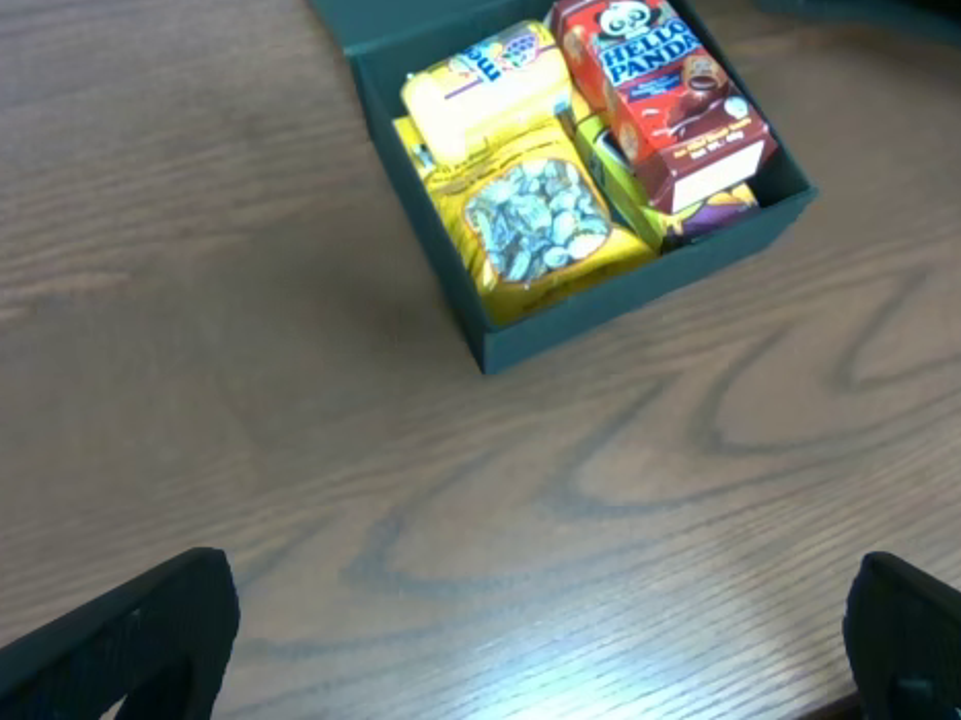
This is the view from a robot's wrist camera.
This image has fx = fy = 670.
Which way, up or down in its own camera frame, should the end effector shift to point directly at the red carton at (688,124)? Answer in a sentence.
In the gripper's camera frame, the direction toward the red carton at (688,124) is up.

Does the extended centerline of the gripper come within 30 millimetres of the yellow snack bag at (542,245)? (Y/N)
N.

Determine if the end effector, advanced 200 millimetres along its pointing direction, would still be short of the yellow snack bag at (542,245). (Y/N)
Y.

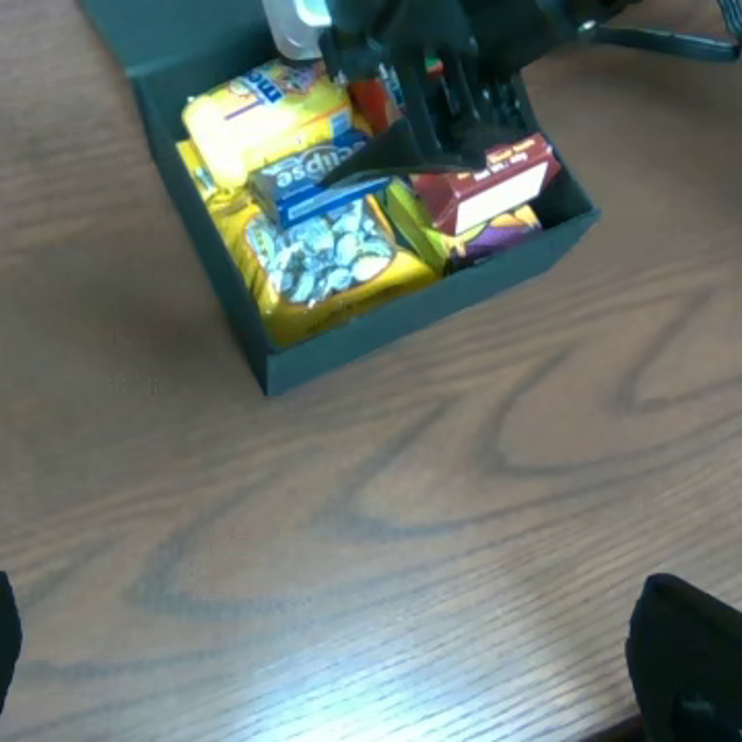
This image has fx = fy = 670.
Which way, up or down in its own camera frame, should the end effector shift to point directly at the yellow snack bag at (279,112)? Answer in a sentence.
In the gripper's camera frame, the direction toward the yellow snack bag at (279,112) is up.

Determine if the end effector, advanced 200 millimetres along its pointing direction, would still be short of the yellow snack bag at (279,112). (Y/N)
Y.

